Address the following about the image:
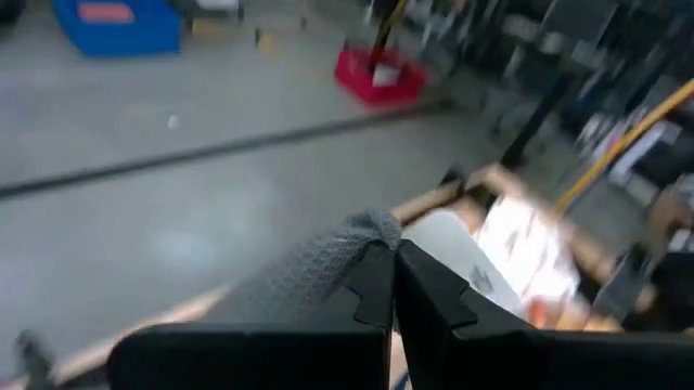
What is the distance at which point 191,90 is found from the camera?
7.156ft

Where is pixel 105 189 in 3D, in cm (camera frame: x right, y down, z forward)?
(-103.3, -4.0, 147.0)

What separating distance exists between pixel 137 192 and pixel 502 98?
115.59 inches

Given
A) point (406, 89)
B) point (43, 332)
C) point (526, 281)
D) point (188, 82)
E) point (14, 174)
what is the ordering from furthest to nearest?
point (406, 89) → point (188, 82) → point (14, 174) → point (43, 332) → point (526, 281)

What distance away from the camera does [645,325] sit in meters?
0.568

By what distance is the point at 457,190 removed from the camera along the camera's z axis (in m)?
0.775

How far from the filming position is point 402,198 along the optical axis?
202.1cm

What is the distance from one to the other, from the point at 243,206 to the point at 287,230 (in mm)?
237

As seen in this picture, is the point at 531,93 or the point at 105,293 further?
the point at 531,93

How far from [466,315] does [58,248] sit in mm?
1584

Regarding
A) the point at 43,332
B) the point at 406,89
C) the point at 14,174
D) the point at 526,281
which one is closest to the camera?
the point at 526,281

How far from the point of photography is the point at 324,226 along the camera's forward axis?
168.6 centimetres

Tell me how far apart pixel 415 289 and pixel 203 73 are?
8.710 ft

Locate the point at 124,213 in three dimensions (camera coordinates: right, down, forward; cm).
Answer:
(-91.5, 6.3, 141.0)

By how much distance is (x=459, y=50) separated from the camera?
3.252m

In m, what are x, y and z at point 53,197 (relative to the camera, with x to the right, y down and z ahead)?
(-1.171, -0.003, 1.371)

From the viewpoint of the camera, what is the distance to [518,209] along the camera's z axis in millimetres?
718

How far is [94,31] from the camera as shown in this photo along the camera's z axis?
6.719 ft

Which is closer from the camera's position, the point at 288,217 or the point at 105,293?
the point at 105,293

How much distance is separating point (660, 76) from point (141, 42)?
3.476 meters

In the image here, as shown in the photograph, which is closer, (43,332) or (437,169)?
(43,332)

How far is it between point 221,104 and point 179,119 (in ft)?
1.003

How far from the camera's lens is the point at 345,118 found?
2477mm
